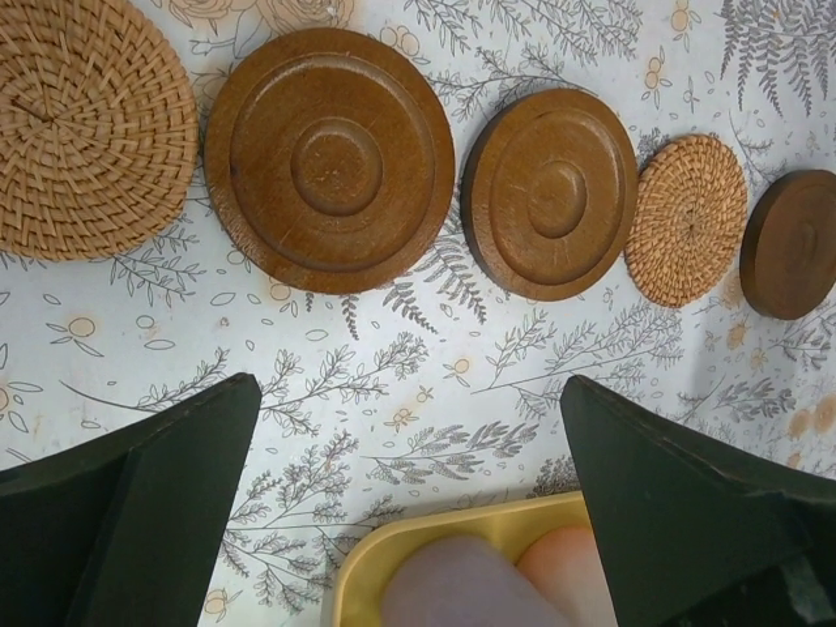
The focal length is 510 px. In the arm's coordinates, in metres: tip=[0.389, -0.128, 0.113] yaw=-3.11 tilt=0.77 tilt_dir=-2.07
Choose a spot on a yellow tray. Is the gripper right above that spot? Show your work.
Yellow tray: at (510, 525)
Spot straight below the gripper: (317, 315)
Error right in the image ≈ 0.114 m
Error up in the image ≈ -0.145 m
Image right, in the arm's axes = (cos(yaw), sin(yaw)) = (cos(-3.11), sin(-3.11)) = (-1.000, -0.032)
Image up, in the arm's axes = (-sin(yaw), cos(yaw)) = (0.032, -1.000)
Move = error right · image right + error up · image up = 0.114 · (-1.000, -0.032) + (-0.145) · (0.032, -1.000) = (-0.119, 0.141) m
Target = tip + move = (0.389, -0.128) + (-0.119, 0.141) = (0.270, 0.013) m
Distance to move = √((-0.119)² + 0.141²) = 0.185 m
Lined up (within 0.02 m)? 0.185 ≥ 0.02, so no
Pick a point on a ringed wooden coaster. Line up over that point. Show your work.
Ringed wooden coaster: at (788, 254)
Spot straight below the gripper: (317, 315)
Error right in the image ≈ 0.338 m
Error up in the image ≈ 0.016 m
Image right, in the arm's axes = (cos(yaw), sin(yaw)) = (cos(-3.11), sin(-3.11)) = (-1.000, -0.032)
Image up, in the arm's axes = (-sin(yaw), cos(yaw)) = (0.032, -1.000)
Move = error right · image right + error up · image up = 0.338 · (-1.000, -0.032) + 0.016 · (0.032, -1.000) = (-0.337, -0.027) m
Target = tip + move = (0.389, -0.128) + (-0.337, -0.027) = (0.052, -0.155) m
Distance to move = √((-0.337)² + (-0.027)²) = 0.338 m
Lined up to begin with (within 0.02 m)? 0.338 ≥ 0.02, so no
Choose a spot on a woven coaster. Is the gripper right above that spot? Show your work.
Woven coaster: at (686, 234)
Spot straight below the gripper: (317, 315)
Error right in the image ≈ 0.234 m
Error up in the image ≈ 0.032 m
Image right, in the arm's axes = (cos(yaw), sin(yaw)) = (cos(-3.11), sin(-3.11)) = (-1.000, -0.032)
Image up, in the arm's axes = (-sin(yaw), cos(yaw)) = (0.032, -1.000)
Move = error right · image right + error up · image up = 0.234 · (-1.000, -0.032) + 0.032 · (0.032, -1.000) = (-0.233, -0.039) m
Target = tip + move = (0.389, -0.128) + (-0.233, -0.039) = (0.156, -0.167) m
Distance to move = √((-0.233)² + (-0.039)²) = 0.236 m
Lined up (within 0.02 m)? 0.236 ≥ 0.02, so no
